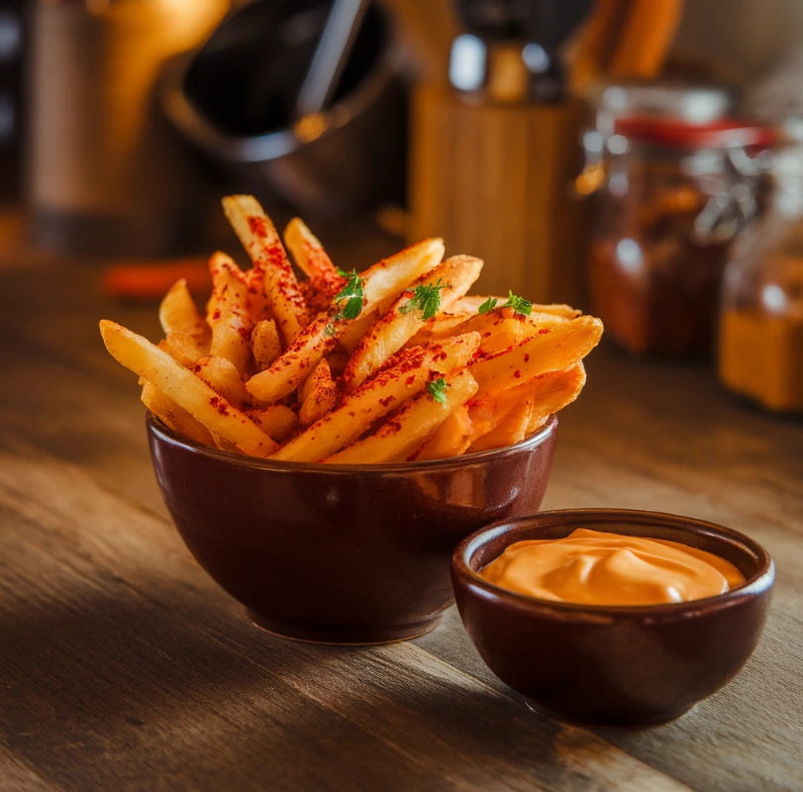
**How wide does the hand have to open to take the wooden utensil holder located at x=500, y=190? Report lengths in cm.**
11.1 centimeters.

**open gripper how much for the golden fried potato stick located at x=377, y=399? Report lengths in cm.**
1.0 centimeters.

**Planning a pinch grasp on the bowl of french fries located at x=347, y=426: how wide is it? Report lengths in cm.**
12.4 centimeters.

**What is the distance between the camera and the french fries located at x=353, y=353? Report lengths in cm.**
56.7 centimeters.

